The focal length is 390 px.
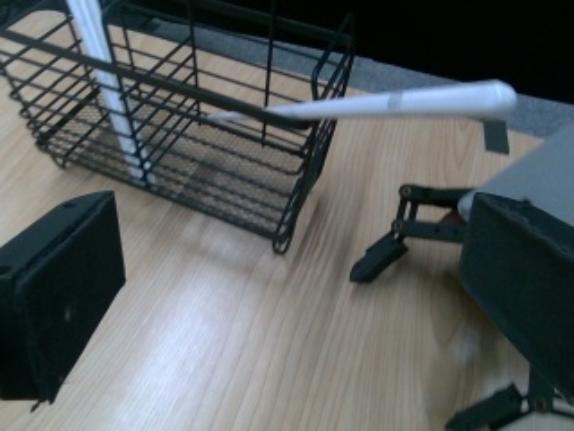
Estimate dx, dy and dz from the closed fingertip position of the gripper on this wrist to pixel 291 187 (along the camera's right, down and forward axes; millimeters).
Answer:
(-1, -24, 204)

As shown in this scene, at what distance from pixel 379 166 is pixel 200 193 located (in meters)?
0.155

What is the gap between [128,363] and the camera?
0.228 meters

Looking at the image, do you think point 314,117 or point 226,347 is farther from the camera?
point 226,347

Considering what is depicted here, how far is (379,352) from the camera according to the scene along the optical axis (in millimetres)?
248

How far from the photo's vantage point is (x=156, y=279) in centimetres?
26.1

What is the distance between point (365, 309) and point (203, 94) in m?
0.172

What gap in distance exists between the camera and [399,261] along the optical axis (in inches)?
11.31

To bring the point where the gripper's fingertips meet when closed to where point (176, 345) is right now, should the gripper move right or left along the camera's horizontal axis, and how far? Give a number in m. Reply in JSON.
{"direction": "left", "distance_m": 0.072}

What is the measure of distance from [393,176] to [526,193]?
0.175m

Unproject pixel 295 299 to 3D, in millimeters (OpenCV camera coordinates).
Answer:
(5, 56, 263)

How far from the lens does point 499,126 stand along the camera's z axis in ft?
1.233

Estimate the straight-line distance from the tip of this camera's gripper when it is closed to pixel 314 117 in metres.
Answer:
0.066

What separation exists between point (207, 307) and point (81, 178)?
15.4 cm

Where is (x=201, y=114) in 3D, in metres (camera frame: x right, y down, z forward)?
(-0.076, -0.090, 0.343)

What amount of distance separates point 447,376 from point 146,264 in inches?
8.19

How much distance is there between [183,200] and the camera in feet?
0.871

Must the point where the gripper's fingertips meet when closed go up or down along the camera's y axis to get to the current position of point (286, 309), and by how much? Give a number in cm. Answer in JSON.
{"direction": "down", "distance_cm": 6.0}

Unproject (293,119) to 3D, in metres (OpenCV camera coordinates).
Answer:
(0.003, -0.042, 0.169)

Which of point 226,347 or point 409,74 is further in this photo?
point 409,74

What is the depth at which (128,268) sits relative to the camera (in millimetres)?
263

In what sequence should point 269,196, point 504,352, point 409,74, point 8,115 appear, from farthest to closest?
1. point 409,74
2. point 8,115
3. point 269,196
4. point 504,352

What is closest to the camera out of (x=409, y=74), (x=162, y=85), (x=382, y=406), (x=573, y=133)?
(x=573, y=133)

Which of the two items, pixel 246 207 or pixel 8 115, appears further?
pixel 8 115

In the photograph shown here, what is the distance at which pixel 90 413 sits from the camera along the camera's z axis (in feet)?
0.689

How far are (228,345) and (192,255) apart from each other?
0.227 feet

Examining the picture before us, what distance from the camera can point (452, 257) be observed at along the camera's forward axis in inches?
11.53
